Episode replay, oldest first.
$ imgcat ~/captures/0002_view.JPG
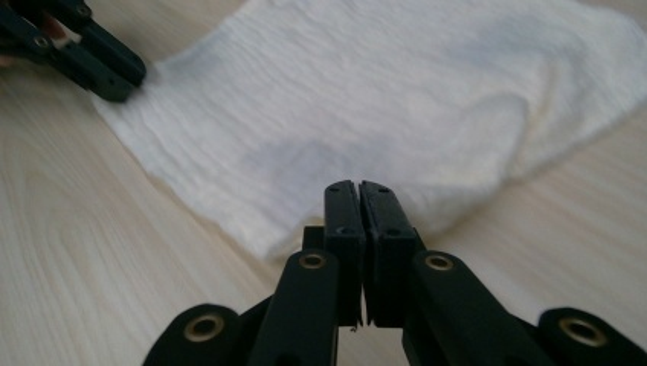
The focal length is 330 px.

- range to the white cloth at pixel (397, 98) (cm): 20.6
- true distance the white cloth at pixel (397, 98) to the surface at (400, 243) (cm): 15.2
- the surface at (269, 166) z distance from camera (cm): 18.8
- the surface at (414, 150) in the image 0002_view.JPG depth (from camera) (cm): 18.6
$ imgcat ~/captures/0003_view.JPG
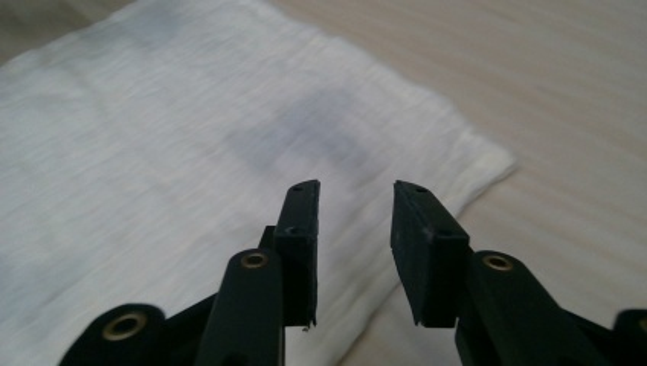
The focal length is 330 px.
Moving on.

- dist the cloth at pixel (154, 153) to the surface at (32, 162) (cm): 6.8
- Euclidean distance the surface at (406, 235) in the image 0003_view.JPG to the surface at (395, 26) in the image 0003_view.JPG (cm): 19.1
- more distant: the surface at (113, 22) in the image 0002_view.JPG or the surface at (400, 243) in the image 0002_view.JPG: surface at (113, 22) in the image 0002_view.JPG
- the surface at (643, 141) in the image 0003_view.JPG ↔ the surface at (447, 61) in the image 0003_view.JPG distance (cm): 11.0
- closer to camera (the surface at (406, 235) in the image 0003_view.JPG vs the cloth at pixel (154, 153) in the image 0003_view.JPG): surface at (406, 235) in the image 0003_view.JPG
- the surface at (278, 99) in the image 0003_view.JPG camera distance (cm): 19.7
